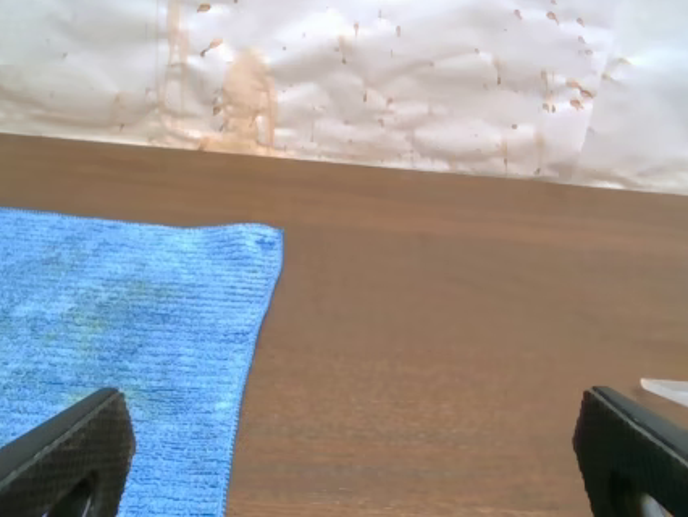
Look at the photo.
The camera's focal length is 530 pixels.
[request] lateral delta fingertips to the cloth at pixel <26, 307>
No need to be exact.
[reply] Should be 23 centimeters left.
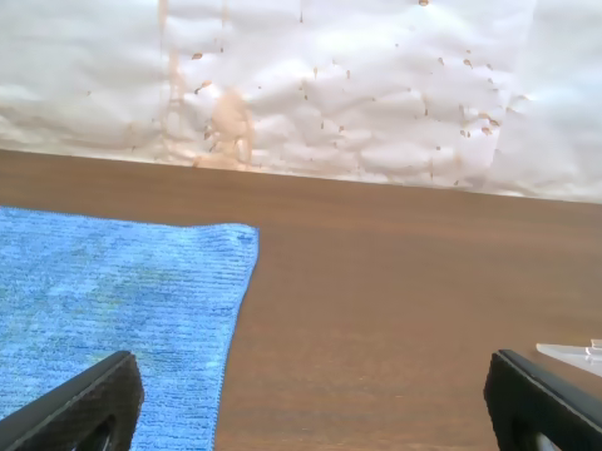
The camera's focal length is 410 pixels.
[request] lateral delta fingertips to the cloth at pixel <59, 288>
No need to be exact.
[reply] Should be 23 centimeters left.
